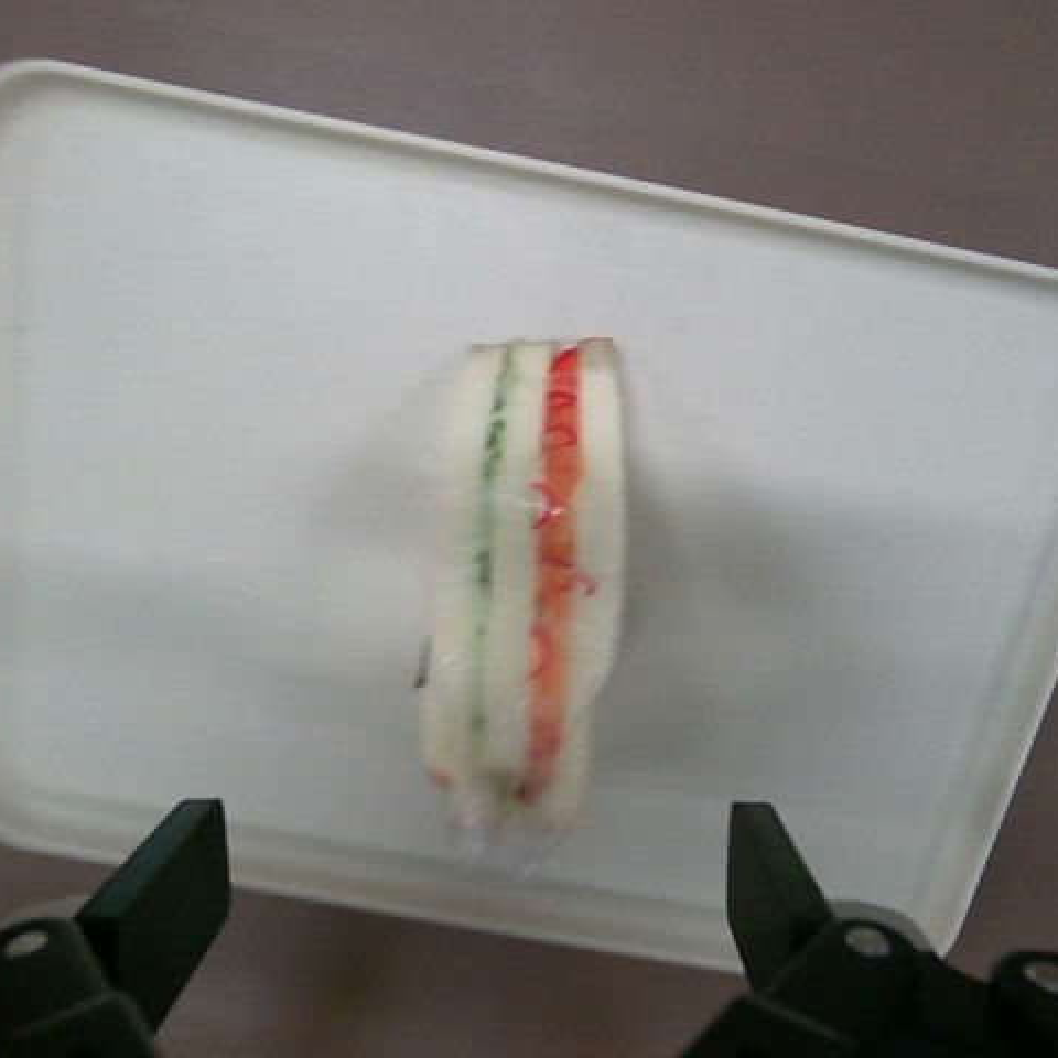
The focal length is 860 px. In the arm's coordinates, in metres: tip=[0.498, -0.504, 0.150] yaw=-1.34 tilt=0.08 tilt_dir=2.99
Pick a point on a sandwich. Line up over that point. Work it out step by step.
Sandwich: at (523, 585)
Spot straight below the gripper: (503, 709)
Error right in the image: about 0.004 m
Error up in the image: about 0.026 m
Image right, in the arm's axes = (cos(yaw), sin(yaw)) = (cos(-1.34), sin(-1.34)) = (0.229, -0.973)
Image up, in the arm's axes = (-sin(yaw), cos(yaw)) = (0.973, 0.229)
Move = error right * image right + error up * image up = 0.004 * (0.229, -0.973) + 0.026 * (0.973, 0.229) = (0.026, 0.002) m
Target = tip + move = (0.498, -0.504) + (0.026, 0.002) = (0.524, -0.502) m
Distance to move = sqrt(0.026^2 + 0.002^2) = 0.026 m
Already lined up (within 0.02 m)? 0.026 >= 0.02, so no
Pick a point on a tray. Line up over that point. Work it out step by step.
Tray: at (168, 439)
Spot straight below the gripper: (503, 709)
Error right in the image: about -0.118 m
Error up in the image: about 0.054 m
Image right, in the arm's axes = (cos(yaw), sin(yaw)) = (cos(-1.34), sin(-1.34)) = (0.229, -0.973)
Image up, in the arm's axes = (-sin(yaw), cos(yaw)) = (0.973, 0.229)
Move = error right * image right + error up * image up = -0.118 * (0.229, -0.973) + 0.054 * (0.973, 0.229) = (0.026, 0.127) m
Target = tip + move = (0.498, -0.504) + (0.026, 0.127) = (0.524, -0.377) m
Distance to move = sqrt(0.026^2 + 0.127^2) = 0.130 m
Already lined up (within 0.02 m)? 0.130 >= 0.02, so no
